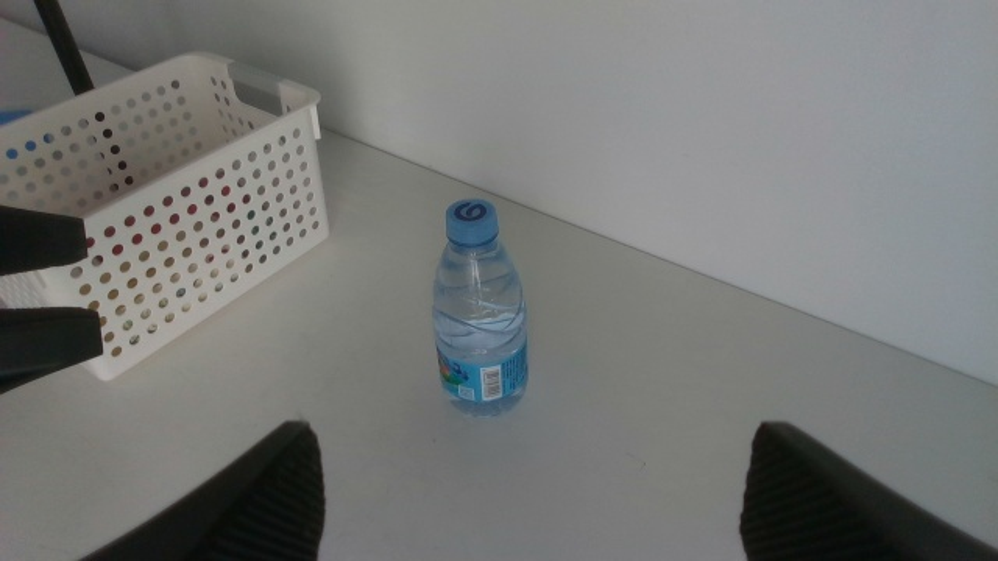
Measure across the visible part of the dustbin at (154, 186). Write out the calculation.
Physical size ≈ 23.3 cm
Edges: (113, 82), (206, 318)
Size in pixels = √((206 - 113)² + (318 - 82)²) = 254 px
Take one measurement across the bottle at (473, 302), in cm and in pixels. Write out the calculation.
Physical size ≈ 5.9 cm
Edges: (433, 304), (524, 300)
Size in pixels = √((524 - 433)² + (304 - 300)²) = 91 px
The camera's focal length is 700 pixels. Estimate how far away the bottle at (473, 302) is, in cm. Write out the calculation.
Distance = focal length × physical size / size in pixels = 700 × 5.9 / 91 = 45.4 cm
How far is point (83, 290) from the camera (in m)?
0.489
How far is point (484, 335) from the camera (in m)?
0.453
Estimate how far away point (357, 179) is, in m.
0.769
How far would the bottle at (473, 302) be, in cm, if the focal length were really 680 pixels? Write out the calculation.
Distance = focal length × physical size / size in pixels = 680 × 5.9 / 91 = 44.1 cm
